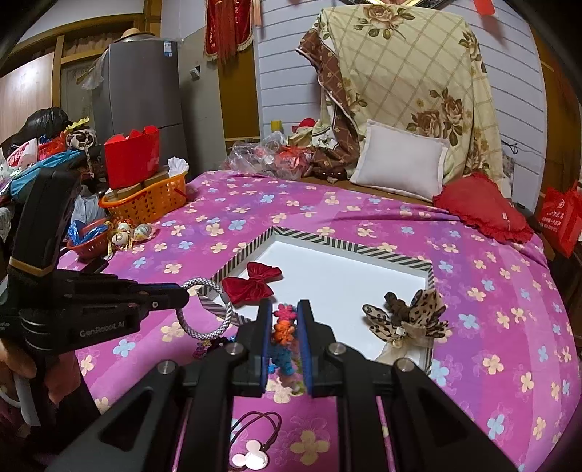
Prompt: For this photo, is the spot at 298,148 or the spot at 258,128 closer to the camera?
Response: the spot at 298,148

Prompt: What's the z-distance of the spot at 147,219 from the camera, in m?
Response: 0.620 m

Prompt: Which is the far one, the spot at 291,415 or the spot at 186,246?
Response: the spot at 186,246

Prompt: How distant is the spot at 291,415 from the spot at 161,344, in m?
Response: 0.207 m

